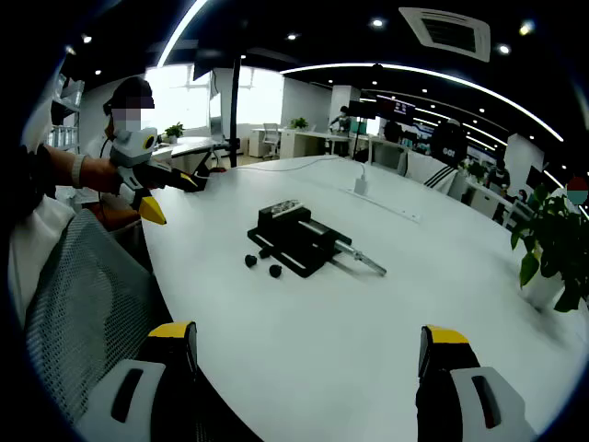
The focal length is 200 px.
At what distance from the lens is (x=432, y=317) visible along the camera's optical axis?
223 millimetres

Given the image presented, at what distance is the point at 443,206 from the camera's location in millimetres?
659

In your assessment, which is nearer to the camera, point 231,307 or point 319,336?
point 319,336

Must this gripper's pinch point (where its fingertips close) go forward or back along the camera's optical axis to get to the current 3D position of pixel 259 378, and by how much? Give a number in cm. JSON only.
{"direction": "forward", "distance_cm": 2.4}

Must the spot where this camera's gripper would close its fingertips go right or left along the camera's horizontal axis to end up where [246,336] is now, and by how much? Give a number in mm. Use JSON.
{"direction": "left", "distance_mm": 69}

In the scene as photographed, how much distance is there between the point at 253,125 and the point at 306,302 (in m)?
4.819

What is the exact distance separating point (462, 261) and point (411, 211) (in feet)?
0.838

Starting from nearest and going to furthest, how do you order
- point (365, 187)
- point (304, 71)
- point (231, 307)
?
point (231, 307), point (365, 187), point (304, 71)

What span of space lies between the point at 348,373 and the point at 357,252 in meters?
0.171

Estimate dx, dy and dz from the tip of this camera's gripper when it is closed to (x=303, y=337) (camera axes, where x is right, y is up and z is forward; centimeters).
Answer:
(-0.5, -5.4, 7.2)

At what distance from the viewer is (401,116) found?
2.164 meters

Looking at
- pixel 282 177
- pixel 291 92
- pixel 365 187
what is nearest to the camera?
pixel 365 187

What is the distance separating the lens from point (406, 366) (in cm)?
16.2

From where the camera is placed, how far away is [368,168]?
1.045m

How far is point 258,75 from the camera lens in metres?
3.432

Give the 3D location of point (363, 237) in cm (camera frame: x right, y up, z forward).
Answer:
(12.1, -0.7, 39.2)

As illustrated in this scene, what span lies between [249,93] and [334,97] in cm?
230.5

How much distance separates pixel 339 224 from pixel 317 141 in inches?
149.30

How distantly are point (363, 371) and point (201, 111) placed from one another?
455.3 cm

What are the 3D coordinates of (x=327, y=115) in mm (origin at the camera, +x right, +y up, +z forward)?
(701, 3647, 5224)

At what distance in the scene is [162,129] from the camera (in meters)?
2.706

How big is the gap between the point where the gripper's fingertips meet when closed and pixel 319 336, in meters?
0.093

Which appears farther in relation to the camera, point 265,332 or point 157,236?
point 157,236

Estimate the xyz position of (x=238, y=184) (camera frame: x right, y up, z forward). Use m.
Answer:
(-0.212, 0.158, 0.593)

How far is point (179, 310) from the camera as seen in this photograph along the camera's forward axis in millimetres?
199

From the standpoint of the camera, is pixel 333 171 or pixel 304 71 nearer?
pixel 333 171

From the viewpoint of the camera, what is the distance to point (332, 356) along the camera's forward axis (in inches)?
7.03
